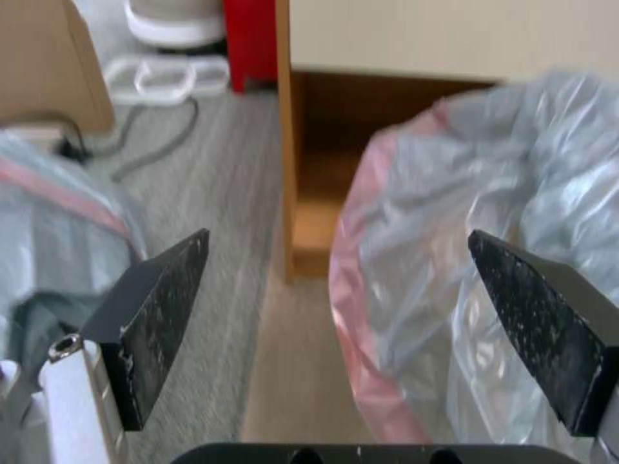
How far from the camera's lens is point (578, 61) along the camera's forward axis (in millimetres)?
300

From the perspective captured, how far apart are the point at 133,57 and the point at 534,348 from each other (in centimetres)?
114.3

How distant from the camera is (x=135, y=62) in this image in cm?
91.2

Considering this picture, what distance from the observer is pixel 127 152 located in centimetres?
69.7

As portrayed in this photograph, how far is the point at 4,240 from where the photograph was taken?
1.146ft

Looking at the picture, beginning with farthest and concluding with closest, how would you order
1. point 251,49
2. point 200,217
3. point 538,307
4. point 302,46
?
1. point 251,49
2. point 200,217
3. point 302,46
4. point 538,307

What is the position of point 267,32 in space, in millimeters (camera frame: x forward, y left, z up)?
(795, 107, 378)

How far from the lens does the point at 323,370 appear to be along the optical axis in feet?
1.444

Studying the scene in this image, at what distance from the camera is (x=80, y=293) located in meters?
0.372

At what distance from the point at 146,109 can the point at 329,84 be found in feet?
1.582

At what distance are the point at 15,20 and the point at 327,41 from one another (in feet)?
2.242

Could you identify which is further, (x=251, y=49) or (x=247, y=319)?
(x=251, y=49)

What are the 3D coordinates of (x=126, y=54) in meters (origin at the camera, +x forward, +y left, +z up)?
(0.964, 0.567, 0.410)

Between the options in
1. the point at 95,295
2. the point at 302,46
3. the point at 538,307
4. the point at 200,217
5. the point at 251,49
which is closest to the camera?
the point at 538,307

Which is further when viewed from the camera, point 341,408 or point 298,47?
point 341,408

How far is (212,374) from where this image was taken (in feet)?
1.421

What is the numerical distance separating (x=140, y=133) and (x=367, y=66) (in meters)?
0.619

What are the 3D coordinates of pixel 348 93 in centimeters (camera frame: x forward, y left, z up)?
(64.3, -8.0, 21.2)

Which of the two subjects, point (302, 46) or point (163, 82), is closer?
point (302, 46)

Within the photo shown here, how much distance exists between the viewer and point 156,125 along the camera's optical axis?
0.759 meters

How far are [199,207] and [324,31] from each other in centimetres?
39.8

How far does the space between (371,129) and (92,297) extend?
20.70 inches

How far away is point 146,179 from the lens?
64.8 cm
